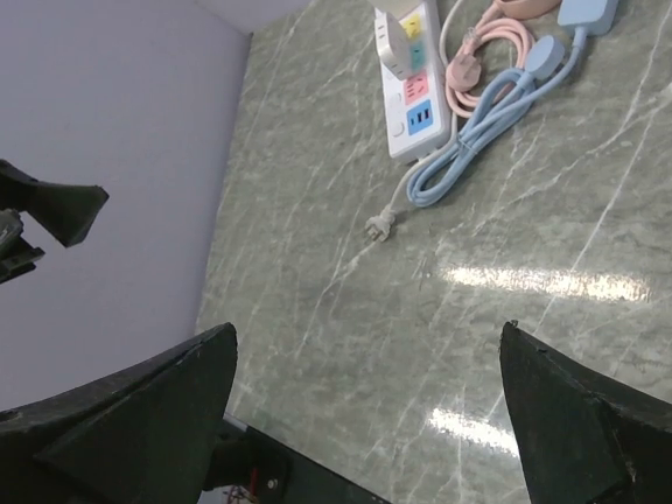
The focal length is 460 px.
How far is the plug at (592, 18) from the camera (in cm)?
39.3
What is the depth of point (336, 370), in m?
0.589
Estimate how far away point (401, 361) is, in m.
0.521
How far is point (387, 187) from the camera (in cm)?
58.1
